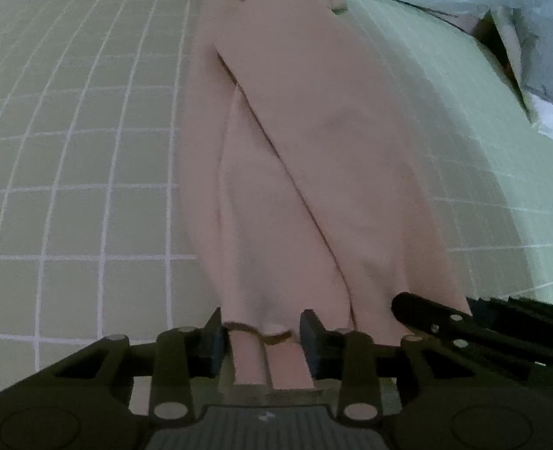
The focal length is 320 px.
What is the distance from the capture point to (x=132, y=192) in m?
0.18

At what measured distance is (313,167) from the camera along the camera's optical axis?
20.9 cm

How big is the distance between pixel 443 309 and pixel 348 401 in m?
0.12

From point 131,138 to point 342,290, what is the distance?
16.8 centimetres

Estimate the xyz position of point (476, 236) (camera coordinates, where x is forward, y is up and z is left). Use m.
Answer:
(0.250, -0.008, -0.180)

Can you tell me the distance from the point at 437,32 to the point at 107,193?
630mm

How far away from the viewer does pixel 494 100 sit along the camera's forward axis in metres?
0.42

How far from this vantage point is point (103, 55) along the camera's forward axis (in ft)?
0.75

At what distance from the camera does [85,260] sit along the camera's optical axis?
0.15 m

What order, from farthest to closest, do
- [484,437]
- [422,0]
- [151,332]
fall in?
1. [422,0]
2. [151,332]
3. [484,437]

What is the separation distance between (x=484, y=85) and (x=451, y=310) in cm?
49.2

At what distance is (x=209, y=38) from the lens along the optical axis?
0.25m

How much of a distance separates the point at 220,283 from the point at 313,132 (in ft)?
0.41

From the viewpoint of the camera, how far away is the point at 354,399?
6.2cm

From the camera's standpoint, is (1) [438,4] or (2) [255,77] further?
(1) [438,4]

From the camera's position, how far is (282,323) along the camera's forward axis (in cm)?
15.8

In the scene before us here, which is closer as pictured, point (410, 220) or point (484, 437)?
point (484, 437)

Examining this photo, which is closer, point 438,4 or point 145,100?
point 145,100

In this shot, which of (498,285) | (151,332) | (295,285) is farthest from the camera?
(498,285)

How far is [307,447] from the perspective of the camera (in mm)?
48

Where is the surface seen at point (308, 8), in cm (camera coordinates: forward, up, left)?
(27.8, 22.5, -3.5)

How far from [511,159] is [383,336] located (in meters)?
0.35

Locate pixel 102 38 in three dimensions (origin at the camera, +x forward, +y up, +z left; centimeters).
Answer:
(23.8, 18.2, 16.4)
